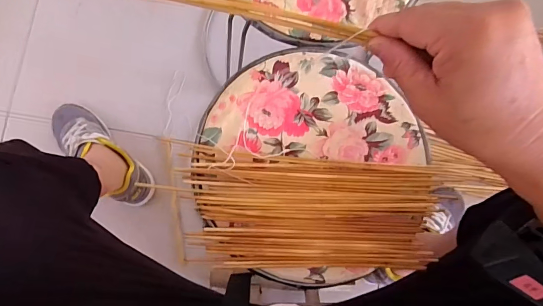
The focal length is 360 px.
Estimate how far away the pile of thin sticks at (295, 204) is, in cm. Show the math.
Edge pixels: (156, 187), (426, 215)
True span ≈ 31.8 cm
Span in pixels = √((426 - 156)² + (215 - 187)²) = 271 px
Distance from the camera = focal length · true span / span in pixels = 360 · 31.8 / 271 = 42.2 cm
